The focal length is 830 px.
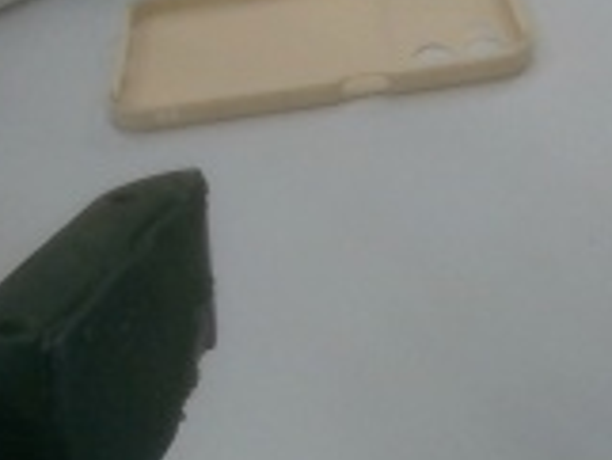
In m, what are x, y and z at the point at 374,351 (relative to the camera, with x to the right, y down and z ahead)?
(0.021, 0.035, 0.246)

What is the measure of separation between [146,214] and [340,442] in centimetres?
15.6

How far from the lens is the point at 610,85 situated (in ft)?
1.00

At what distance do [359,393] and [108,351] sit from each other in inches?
6.68

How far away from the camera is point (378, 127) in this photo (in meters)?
0.31

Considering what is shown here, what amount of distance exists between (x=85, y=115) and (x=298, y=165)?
0.09 meters

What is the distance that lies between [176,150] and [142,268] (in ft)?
0.80

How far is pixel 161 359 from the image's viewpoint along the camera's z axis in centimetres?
8.6

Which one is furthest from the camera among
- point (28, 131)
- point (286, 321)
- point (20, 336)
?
point (28, 131)

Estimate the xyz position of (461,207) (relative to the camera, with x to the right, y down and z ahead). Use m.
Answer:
(0.053, -0.008, 0.277)

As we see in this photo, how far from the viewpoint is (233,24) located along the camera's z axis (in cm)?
36.4

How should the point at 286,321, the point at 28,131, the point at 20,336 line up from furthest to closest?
the point at 28,131 > the point at 286,321 > the point at 20,336

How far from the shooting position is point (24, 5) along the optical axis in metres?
0.40

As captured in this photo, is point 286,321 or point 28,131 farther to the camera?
point 28,131

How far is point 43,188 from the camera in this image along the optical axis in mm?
316

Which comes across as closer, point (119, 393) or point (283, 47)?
point (119, 393)

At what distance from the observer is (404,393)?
23.6cm

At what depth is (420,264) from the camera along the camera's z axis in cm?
26.4

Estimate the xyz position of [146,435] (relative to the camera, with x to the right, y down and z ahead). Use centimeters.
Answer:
(-1.5, 1.9, 8.4)

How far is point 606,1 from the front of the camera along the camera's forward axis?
1.114 feet

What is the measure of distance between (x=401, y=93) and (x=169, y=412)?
24.8 cm

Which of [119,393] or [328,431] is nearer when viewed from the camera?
[119,393]

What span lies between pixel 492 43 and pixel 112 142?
0.15 m
